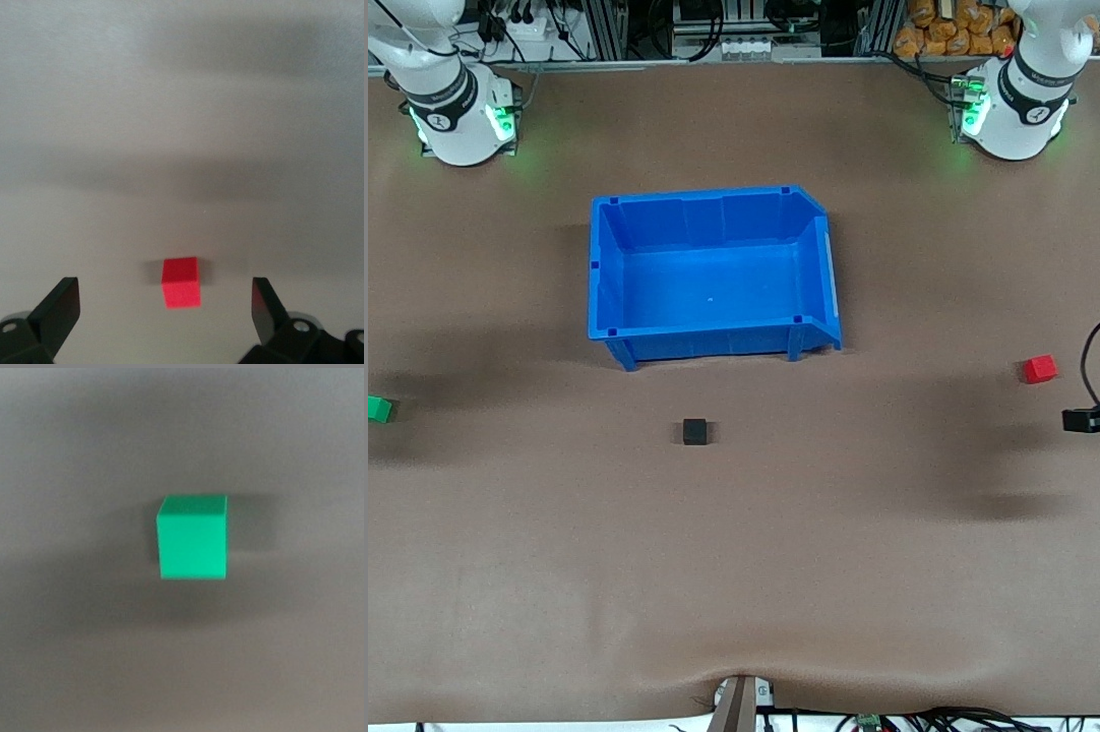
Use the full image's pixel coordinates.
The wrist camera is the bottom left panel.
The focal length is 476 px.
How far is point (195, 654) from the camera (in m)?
0.32
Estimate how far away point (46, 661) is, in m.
0.33
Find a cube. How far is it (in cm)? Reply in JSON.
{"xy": [194, 537], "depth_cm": 25.1}
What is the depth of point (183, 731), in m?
0.36
